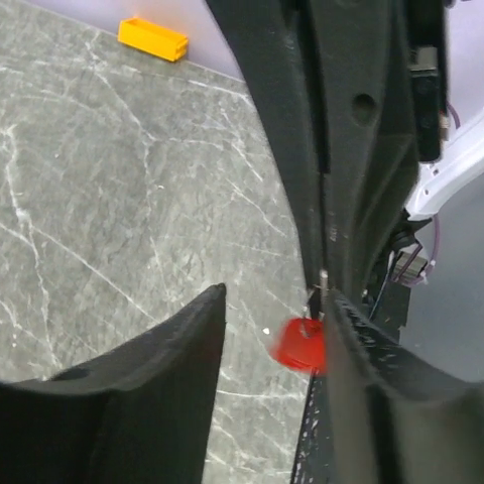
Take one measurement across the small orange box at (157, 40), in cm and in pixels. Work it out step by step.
Real span ≈ 11.5 cm
Edges: (119, 26), (186, 51)
Span in the image = √((186 − 119)² + (51 − 26)²) = 72 px
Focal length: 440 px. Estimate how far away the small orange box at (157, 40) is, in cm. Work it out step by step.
Depth = focal length × real span / span in the image = 440 × 11.5 / 72 = 70.3 cm
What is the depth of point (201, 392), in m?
0.106
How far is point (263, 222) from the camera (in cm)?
67.1
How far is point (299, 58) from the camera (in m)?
0.128
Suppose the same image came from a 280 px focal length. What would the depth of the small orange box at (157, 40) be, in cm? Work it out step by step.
Depth = focal length × real span / span in the image = 280 × 11.5 / 72 = 44.7 cm
